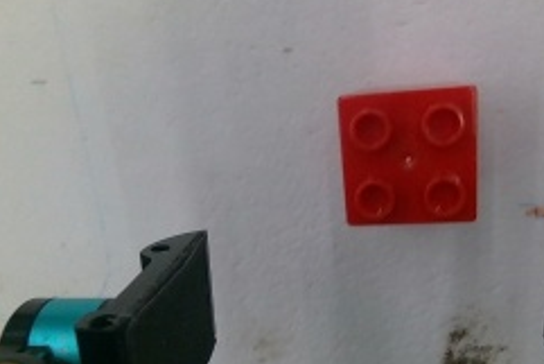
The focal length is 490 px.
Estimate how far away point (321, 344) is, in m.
0.179
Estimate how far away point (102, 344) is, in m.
0.067
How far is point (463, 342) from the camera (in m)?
0.169
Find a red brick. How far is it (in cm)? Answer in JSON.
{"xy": [407, 154], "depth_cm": 11.2}
